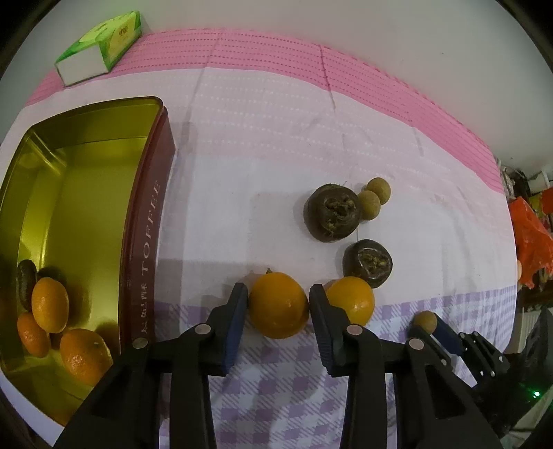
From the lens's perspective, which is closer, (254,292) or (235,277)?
(254,292)

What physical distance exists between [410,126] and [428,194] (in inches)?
4.69

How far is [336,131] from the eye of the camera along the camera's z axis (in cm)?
19.5

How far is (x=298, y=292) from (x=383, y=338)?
0.105 m

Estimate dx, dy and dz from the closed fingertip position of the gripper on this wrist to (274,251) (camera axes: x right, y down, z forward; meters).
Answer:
(-0.001, -0.023, 0.019)

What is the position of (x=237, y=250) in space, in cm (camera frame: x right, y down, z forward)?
(-2.7, 1.1, 14.3)

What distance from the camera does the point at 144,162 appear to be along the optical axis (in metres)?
0.094

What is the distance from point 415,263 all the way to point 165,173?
0.777ft

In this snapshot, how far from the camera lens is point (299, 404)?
12.3 cm

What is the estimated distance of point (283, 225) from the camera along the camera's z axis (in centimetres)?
15.6

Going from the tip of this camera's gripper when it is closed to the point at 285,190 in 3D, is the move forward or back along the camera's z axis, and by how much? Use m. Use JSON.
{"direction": "forward", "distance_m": 0.033}

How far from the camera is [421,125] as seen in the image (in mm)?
258

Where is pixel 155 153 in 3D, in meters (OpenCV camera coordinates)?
(-0.074, -0.049, 0.108)

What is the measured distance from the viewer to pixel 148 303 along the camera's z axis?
0.110 meters

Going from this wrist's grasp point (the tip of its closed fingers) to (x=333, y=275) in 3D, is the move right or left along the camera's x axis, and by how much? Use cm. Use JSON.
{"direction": "right", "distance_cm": 4.3}

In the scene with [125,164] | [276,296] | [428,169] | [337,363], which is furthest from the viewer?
[428,169]

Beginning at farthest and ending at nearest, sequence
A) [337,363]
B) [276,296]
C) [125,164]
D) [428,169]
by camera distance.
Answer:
[428,169]
[125,164]
[276,296]
[337,363]

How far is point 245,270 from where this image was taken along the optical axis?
0.141 meters

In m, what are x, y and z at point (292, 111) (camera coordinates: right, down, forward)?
(0.015, -0.124, 0.188)

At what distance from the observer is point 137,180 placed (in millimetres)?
90

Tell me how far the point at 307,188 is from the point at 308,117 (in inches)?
3.34

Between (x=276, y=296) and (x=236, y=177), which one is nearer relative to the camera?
(x=276, y=296)

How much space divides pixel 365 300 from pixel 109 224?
0.187 m

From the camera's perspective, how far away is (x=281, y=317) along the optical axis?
0.359 feet

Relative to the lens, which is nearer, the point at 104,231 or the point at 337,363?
the point at 337,363

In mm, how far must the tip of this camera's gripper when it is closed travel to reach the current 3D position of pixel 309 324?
39

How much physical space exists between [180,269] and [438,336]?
235 millimetres
